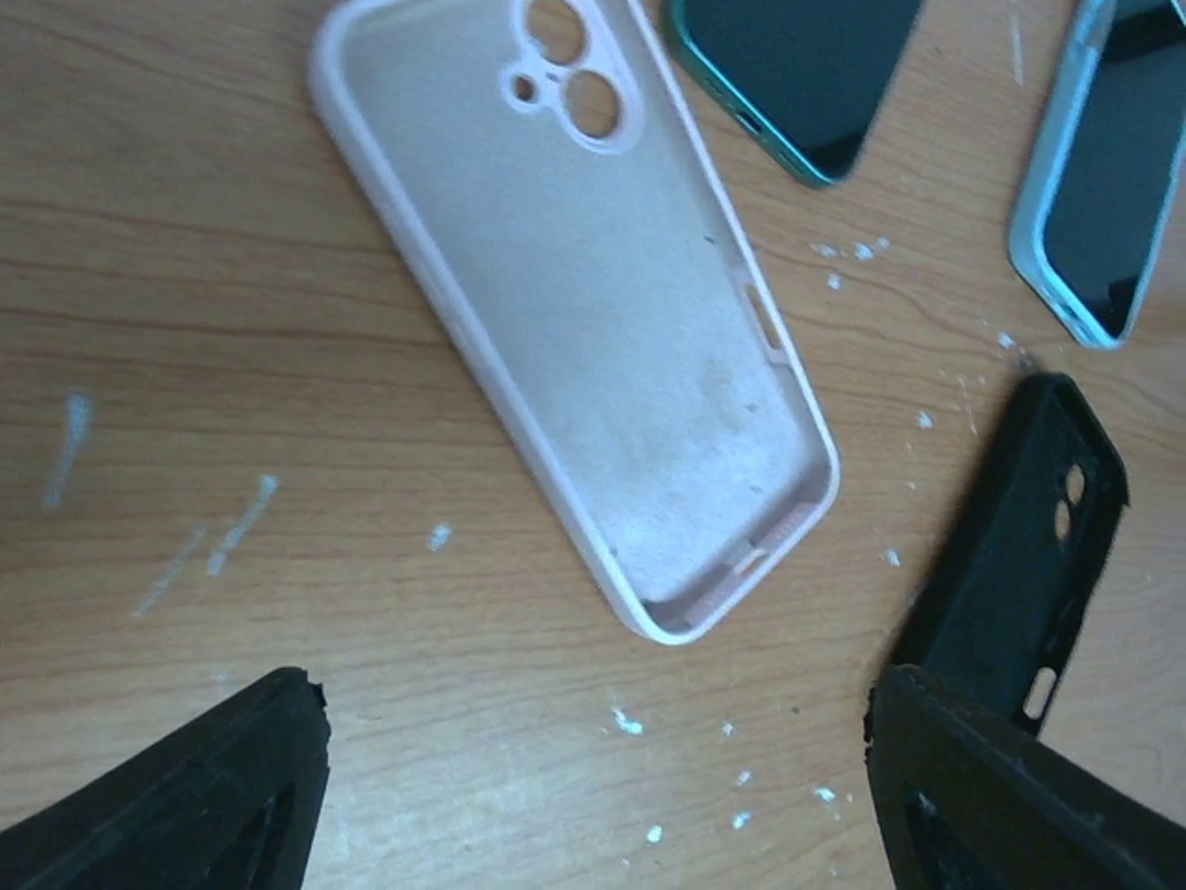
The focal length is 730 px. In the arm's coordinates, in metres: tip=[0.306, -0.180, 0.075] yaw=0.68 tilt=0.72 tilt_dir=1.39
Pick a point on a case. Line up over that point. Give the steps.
Case: at (582, 264)
Going straight down, the gripper lands at: (424, 619)
Offset right in the image ~ 0.034 m
Offset up in the image ~ 0.078 m
Image right, in the arm's axes = (cos(yaw), sin(yaw)) = (cos(0.68), sin(0.68)) = (0.778, 0.629)
Image up, in the arm's axes = (-sin(yaw), cos(yaw)) = (-0.629, 0.778)
Move = offset right * image right + offset up * image up = 0.034 * (0.778, 0.629) + 0.078 * (-0.629, 0.778) = (-0.023, 0.082) m
New position = tip + move = (0.306, -0.180) + (-0.023, 0.082) = (0.283, -0.098) m
Distance to move = sqrt((-0.023)**2 + 0.082**2) = 0.085 m
Lined up to begin with (within 0.02 m)? 0.085 >= 0.02, so no
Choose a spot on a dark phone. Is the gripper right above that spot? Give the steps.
Dark phone: at (801, 69)
Going straight down, the gripper lands at: (424, 619)
Offset right in the image ~ 0.100 m
Offset up in the image ~ 0.138 m
Image right, in the arm's axes = (cos(yaw), sin(yaw)) = (cos(0.68), sin(0.68)) = (0.778, 0.629)
Image up, in the arm's axes = (-sin(yaw), cos(yaw)) = (-0.629, 0.778)
Move = offset right * image right + offset up * image up = 0.100 * (0.778, 0.629) + 0.138 * (-0.629, 0.778) = (-0.009, 0.170) m
New position = tip + move = (0.306, -0.180) + (-0.009, 0.170) = (0.297, -0.010) m
Distance to move = sqrt((-0.009)**2 + 0.170**2) = 0.170 m
Lined up (within 0.02 m)? 0.170 >= 0.02, so no
